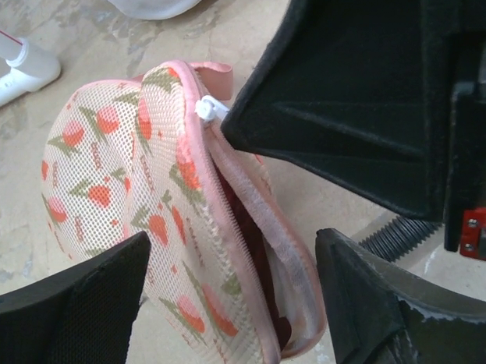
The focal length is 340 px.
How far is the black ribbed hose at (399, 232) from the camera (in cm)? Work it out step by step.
Actual size ≈ 2.3 cm
Opposite edges: (391, 220), (411, 249)
Apparent size = √((411 - 391)² + (249 - 220)²) = 35 px
Distance from the camera = focal length · actual size / apparent size = 340 · 2.3 / 35 = 22.3 cm
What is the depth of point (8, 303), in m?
0.073
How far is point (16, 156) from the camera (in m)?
0.392
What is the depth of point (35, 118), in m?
0.393
